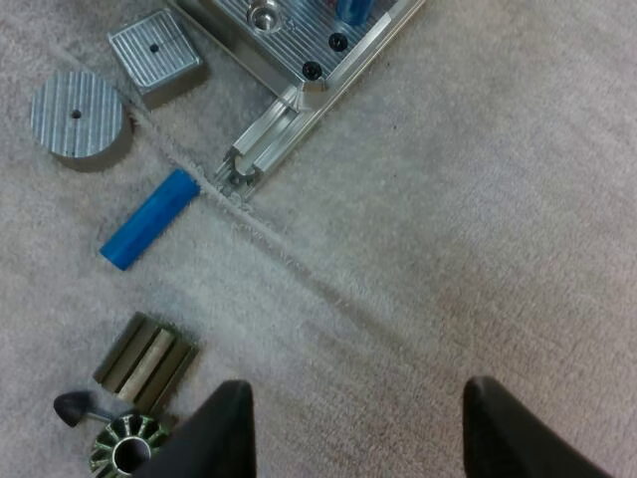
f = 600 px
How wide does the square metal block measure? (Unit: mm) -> Around 39 millimetres, I'd say.
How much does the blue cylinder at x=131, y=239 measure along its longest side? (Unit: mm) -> Roughly 64 millimetres at its longest.
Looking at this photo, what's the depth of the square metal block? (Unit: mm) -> About 339 millimetres from the camera.
